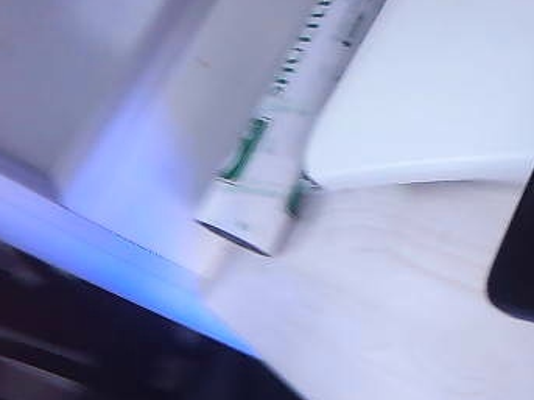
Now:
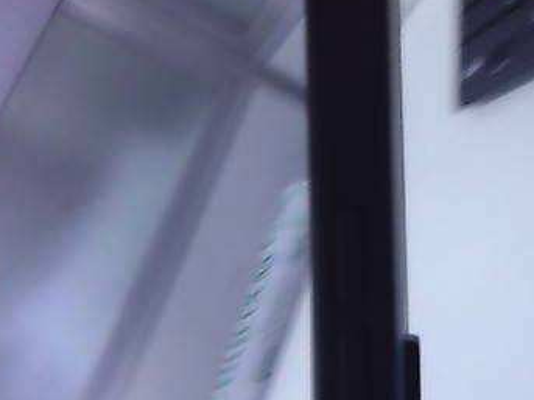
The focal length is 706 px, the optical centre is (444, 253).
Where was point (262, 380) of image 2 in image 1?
[342, 48]
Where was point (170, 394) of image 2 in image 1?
[237, 53]
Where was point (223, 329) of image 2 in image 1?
[300, 2]
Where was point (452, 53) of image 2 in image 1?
out of view
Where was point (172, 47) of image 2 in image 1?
out of view
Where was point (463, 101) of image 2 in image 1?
out of view
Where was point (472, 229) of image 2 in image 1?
out of view
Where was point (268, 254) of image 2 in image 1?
out of view
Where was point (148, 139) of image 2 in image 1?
out of view
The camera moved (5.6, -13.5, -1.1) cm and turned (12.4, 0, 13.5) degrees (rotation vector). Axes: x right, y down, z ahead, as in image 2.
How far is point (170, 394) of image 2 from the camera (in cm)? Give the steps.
Match in image 1: (237, 53)
Lens distortion: small
With the camera's turn undone = (237, 53) rotated by (-12.4, 0, -13.5) degrees = (221, 261)
Parallax in y = 261 − 394 = -133 px
Pixels from centre = 261 − 253 = 8 px
Depth = (focal length × move down − pixels from centre × move ahead) / parallax = (706 × (-13.5) − 8 × (-1.1)) / (-133) = (-9531 − (-8.8)) / (-133) = -9522.2 / (-133) = 71.6 cm
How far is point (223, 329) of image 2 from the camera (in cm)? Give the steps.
Match in image 1: (300, 2)
Lens distortion: small
With the camera's turn undone = (300, 2) rotated by (-12.4, 0, -13.5) degrees = (272, 201)
Parallax in y = 201 − 329 = -128 px
Pixels from centre = 201 − 253 = -52 px
Depth = (focal length × move down − pixels from centre × move ahead) / parallax = (706 × (-13.5) − (-52) × (-1.1)) / (-128) = (-9531 − 57.2) / (-128) = -9588.2 / (-128) = 74.9 cm
